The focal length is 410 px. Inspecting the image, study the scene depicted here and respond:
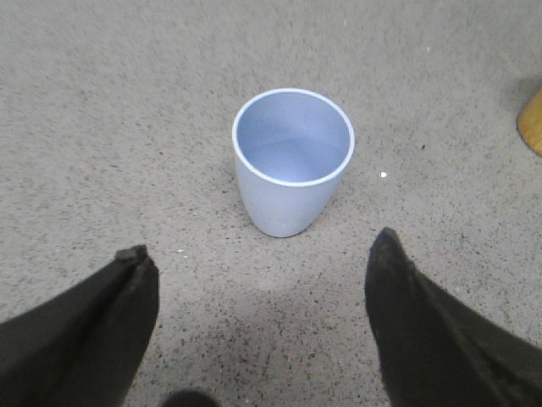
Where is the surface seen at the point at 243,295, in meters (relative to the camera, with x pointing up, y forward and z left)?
(-0.083, 0.314, 0.021)

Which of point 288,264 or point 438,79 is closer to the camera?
point 288,264

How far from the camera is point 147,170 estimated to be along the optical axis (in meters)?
0.367

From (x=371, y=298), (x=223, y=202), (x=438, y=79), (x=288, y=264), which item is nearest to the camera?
(x=371, y=298)

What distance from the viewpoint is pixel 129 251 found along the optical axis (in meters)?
0.103

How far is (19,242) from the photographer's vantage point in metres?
0.326

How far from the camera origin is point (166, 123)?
396 mm

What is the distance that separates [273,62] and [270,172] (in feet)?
0.521

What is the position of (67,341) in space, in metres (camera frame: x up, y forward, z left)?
(-0.027, 0.072, 0.035)

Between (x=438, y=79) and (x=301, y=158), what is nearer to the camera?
(x=301, y=158)

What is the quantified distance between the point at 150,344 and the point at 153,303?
209mm

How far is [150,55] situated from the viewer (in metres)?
0.444

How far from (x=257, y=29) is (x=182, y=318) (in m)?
0.328

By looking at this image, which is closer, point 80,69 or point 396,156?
point 396,156

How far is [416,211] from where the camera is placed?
0.360 m

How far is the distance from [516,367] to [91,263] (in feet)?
1.019

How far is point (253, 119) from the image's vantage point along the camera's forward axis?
28.6 centimetres

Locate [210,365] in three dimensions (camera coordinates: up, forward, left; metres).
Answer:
(-0.124, 0.287, 0.042)

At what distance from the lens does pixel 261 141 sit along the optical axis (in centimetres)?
31.0

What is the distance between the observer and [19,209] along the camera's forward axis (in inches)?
13.42

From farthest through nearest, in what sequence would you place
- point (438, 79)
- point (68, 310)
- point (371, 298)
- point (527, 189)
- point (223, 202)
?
1. point (438, 79)
2. point (527, 189)
3. point (223, 202)
4. point (371, 298)
5. point (68, 310)

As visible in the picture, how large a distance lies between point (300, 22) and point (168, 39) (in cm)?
15.2

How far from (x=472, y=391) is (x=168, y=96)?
1.278ft
